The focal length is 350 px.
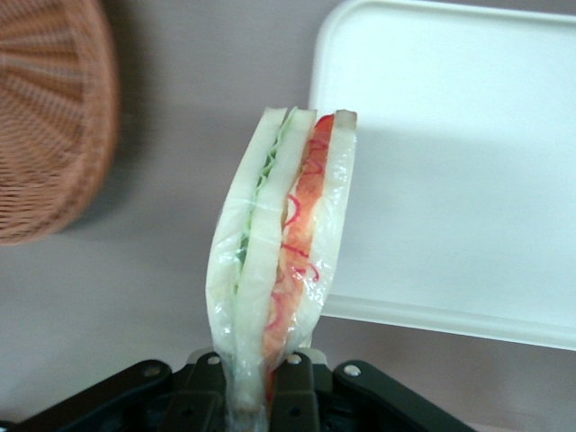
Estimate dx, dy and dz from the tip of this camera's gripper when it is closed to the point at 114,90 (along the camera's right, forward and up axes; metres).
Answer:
(-0.102, 0.062, 0.137)

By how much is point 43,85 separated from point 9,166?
8.6cm

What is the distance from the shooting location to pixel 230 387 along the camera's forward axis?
4.56 inches

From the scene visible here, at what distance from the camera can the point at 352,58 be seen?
0.821 ft

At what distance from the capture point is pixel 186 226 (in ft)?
1.066

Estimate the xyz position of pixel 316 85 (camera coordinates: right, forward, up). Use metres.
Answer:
(0.019, 0.262, 0.102)

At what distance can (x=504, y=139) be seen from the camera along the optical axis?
0.860 feet

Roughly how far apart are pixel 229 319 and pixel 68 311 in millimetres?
356

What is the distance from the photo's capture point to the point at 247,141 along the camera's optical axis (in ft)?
0.937

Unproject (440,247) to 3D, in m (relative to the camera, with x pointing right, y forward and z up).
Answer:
(0.132, 0.307, -0.024)

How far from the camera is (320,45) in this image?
25.0 centimetres

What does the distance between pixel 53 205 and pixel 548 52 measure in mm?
381

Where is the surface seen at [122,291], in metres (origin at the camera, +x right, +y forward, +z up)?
(-0.177, 0.366, -0.074)

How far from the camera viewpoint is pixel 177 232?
1.079 feet

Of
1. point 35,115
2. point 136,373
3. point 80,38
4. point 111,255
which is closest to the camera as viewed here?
point 136,373

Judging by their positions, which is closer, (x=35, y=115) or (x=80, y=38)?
(x=80, y=38)

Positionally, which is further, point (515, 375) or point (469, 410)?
point (469, 410)

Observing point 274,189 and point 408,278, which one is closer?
point 274,189

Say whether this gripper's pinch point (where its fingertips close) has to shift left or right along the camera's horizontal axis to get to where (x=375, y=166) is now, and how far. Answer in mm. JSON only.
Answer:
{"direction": "right", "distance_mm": 81}

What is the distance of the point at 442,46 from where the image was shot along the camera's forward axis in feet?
0.791

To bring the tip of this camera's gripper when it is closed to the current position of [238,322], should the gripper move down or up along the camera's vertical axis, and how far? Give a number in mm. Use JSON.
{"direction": "up", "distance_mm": 18}

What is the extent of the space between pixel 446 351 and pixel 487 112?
0.237 m

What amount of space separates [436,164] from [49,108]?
0.314 meters

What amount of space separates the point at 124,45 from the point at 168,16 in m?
0.042

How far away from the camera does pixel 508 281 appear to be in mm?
313

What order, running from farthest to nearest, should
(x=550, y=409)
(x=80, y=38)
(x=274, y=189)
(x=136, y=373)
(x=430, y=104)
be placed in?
(x=550, y=409) > (x=430, y=104) > (x=80, y=38) > (x=274, y=189) > (x=136, y=373)

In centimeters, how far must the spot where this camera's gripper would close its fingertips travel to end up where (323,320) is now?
20.5
